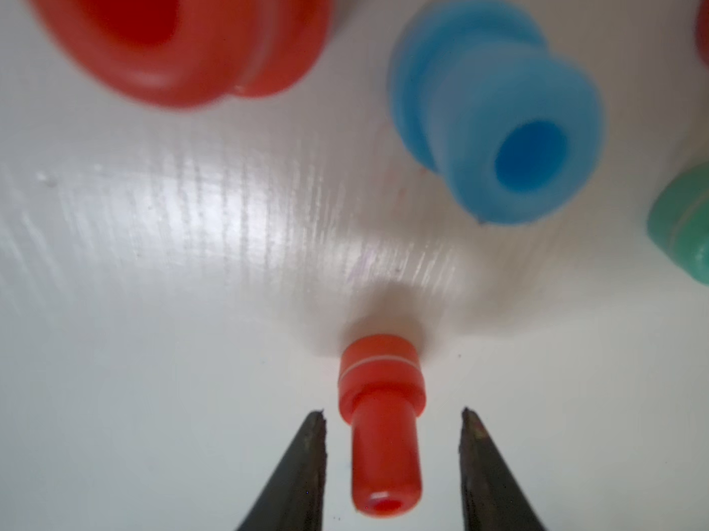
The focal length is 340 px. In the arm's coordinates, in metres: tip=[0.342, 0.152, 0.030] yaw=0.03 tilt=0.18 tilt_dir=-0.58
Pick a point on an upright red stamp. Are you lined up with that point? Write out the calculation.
Upright red stamp: pixel (380, 376)
Going straight down, the gripper lands at: (394, 435)
Gap right in the image ≈ -0.003 m
Gap up in the image ≈ 0.013 m
Image right, in the arm's axes = (cos(yaw), sin(yaw)) = (cos(0.03), sin(0.03)) = (1.000, 0.030)
Image up, in the arm's axes = (-sin(yaw), cos(yaw)) = (-0.030, 1.000)
Move = gap right * image right + gap up * image up = -0.003 * (1.000, 0.030) + 0.013 * (-0.030, 1.000) = (-0.003, 0.013) m
Goal = tip + move = (0.342, 0.152) + (-0.003, 0.013) = (0.339, 0.165) m
Length of the move = sqrt((-0.003)^2 + 0.013^2) = 0.013 m
Lined up (within 0.02 m)? 0.013 < 0.02, so yes
